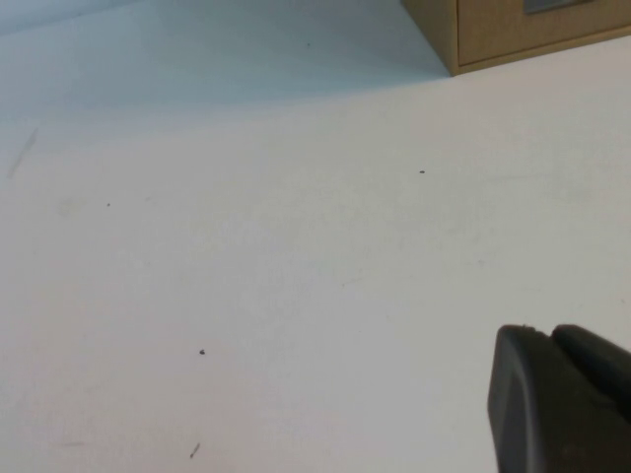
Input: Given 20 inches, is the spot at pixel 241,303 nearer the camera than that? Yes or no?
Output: yes
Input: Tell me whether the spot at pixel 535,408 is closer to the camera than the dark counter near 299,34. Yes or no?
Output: I'd need a view that shows the dark counter, and this one doesn't.
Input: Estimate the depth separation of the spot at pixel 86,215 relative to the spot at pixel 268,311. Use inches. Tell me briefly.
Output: 3.4 inches behind.
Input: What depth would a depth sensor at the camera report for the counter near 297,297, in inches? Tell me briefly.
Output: Depth: 11.5 inches.
